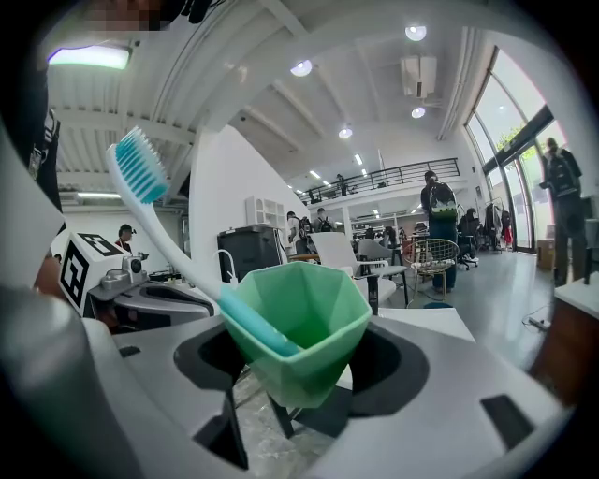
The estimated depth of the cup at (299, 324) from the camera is 0.12 meters.
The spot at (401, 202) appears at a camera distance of 5.21 meters.
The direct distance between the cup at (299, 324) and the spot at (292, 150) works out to 7.24 meters.
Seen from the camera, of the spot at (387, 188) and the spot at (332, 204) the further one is the spot at (332, 204).
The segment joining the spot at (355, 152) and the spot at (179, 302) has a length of 6.98 meters.
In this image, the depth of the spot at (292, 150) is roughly 5.91 meters.
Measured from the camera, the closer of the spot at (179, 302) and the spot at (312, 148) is the spot at (179, 302).
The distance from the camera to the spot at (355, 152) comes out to 5.33 meters.
